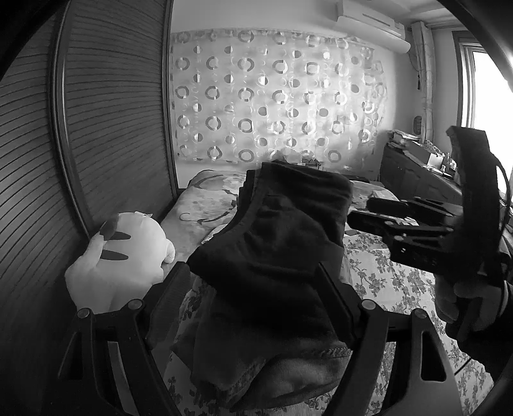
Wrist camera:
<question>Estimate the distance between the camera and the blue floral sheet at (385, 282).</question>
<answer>About 28.8 cm.</answer>
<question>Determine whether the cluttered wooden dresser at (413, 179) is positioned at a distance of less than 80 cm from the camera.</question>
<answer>No.</answer>
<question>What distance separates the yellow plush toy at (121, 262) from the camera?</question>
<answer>About 41.1 cm.</answer>
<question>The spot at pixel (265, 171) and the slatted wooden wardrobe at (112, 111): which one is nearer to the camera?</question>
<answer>The spot at pixel (265, 171).</answer>
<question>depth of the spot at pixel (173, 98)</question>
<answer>About 160.6 cm.</answer>
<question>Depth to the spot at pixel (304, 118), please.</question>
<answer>About 172.1 cm.</answer>
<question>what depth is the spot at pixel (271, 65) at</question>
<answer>About 144.1 cm.</answer>
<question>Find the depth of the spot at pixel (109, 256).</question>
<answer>About 40.6 cm.</answer>
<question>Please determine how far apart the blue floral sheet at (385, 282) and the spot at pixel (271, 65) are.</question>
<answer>About 189.9 cm.</answer>
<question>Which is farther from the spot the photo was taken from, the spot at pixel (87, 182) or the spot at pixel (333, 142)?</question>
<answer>The spot at pixel (333, 142).</answer>
